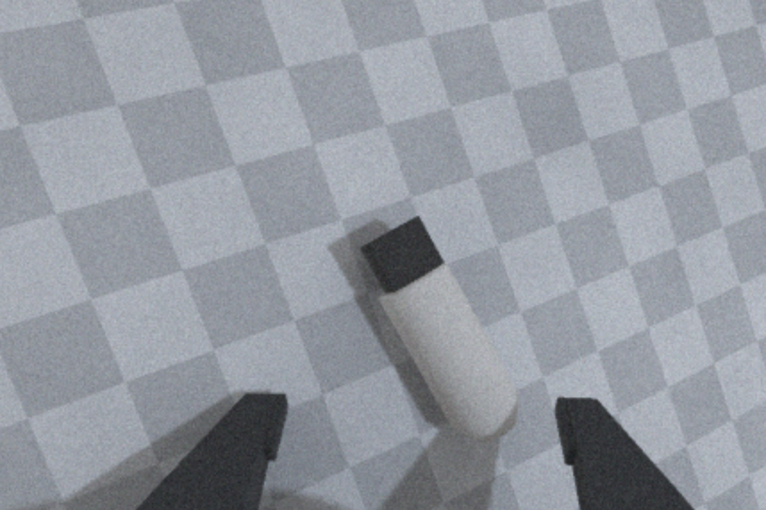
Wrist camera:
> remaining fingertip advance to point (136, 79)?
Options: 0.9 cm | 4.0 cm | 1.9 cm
4.0 cm
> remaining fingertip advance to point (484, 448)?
0.7 cm
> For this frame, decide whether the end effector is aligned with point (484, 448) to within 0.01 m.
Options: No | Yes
No
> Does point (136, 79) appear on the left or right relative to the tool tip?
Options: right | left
left
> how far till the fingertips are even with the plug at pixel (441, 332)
0.9 cm
